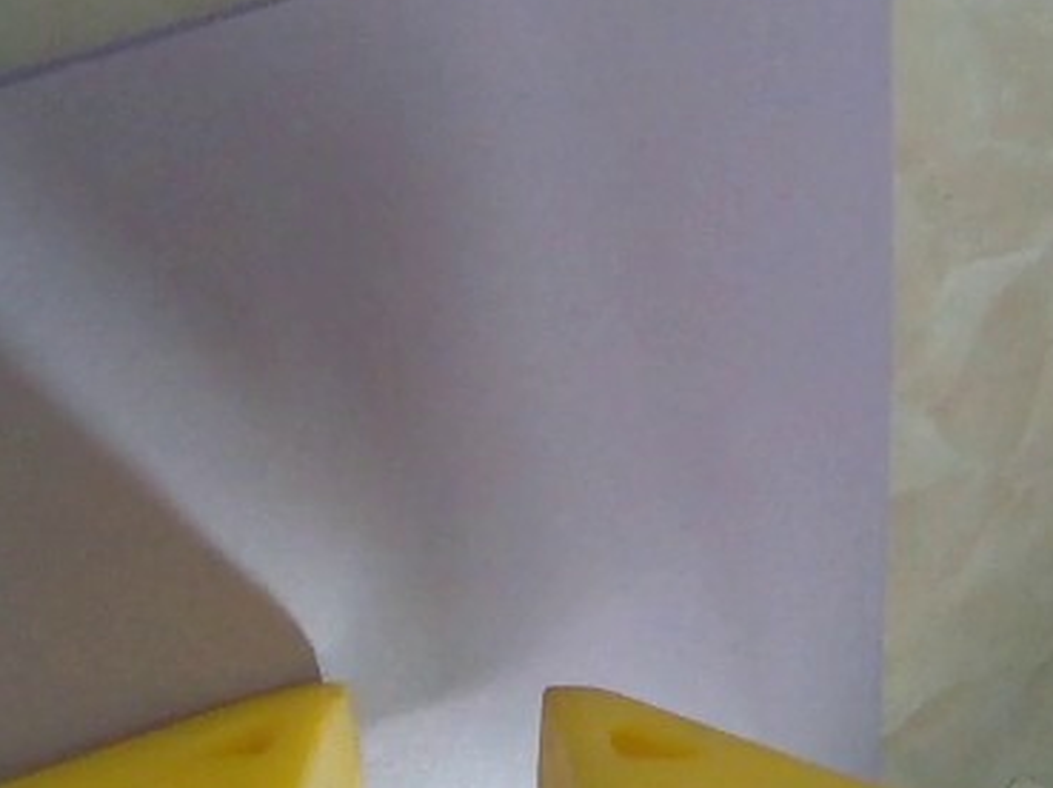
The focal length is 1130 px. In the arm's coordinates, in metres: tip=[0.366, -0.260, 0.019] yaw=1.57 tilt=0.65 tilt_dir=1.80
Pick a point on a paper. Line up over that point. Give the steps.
Paper: pixel (403, 332)
Spot straight below the gripper: (411, 712)
Gap right in the picture ≈ -0.001 m
Gap up in the picture ≈ 0.035 m
Picture right, in the arm's axes = (cos(yaw), sin(yaw)) = (cos(1.57), sin(1.57)) = (0.001, 1.000)
Picture up, in the arm's axes = (-sin(yaw), cos(yaw)) = (-1.000, 0.001)
Move = gap right × picture right + gap up × picture up = -0.001 × (0.001, 1.000) + 0.035 × (-1.000, 0.001) = (-0.035, -0.001) m
Target = tip + move = (0.366, -0.260) + (-0.035, -0.001) = (0.331, -0.261) m
Distance to move = √((-0.035)² + (-0.001)²) = 0.035 m
Lined up already (within 0.02 m)? 0.035 ≥ 0.02, so no
